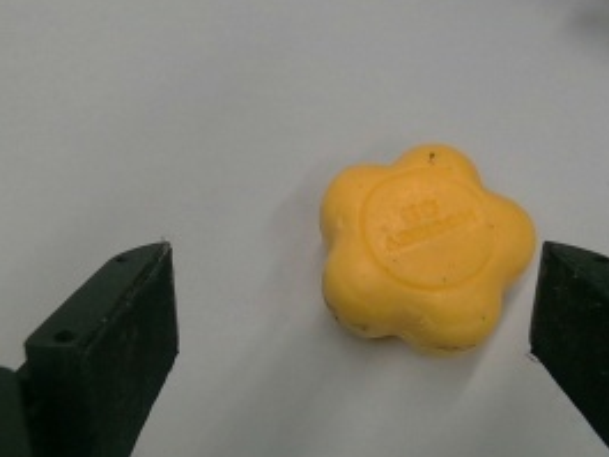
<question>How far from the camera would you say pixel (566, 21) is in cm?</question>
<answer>~22.0 centimetres.</answer>
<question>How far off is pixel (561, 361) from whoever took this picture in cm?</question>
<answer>~8.8 centimetres.</answer>
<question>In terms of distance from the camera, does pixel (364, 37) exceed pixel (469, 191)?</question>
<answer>Yes.</answer>
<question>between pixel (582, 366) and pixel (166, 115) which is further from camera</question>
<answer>Pixel (166, 115).</answer>
